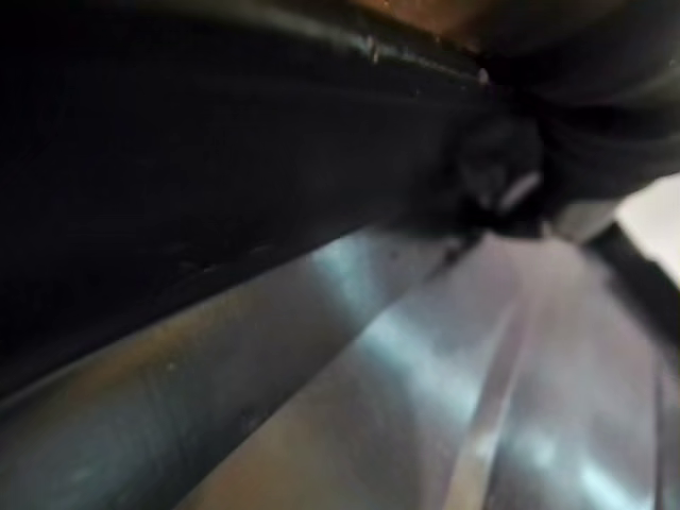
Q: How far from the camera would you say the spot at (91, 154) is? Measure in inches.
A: 2.4
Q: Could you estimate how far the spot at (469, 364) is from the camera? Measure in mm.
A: 119
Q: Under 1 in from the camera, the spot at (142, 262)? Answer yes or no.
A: No
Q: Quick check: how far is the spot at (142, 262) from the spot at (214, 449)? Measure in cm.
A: 4.4
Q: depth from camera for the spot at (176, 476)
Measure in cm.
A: 7.4
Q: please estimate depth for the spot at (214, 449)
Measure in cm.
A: 7.2
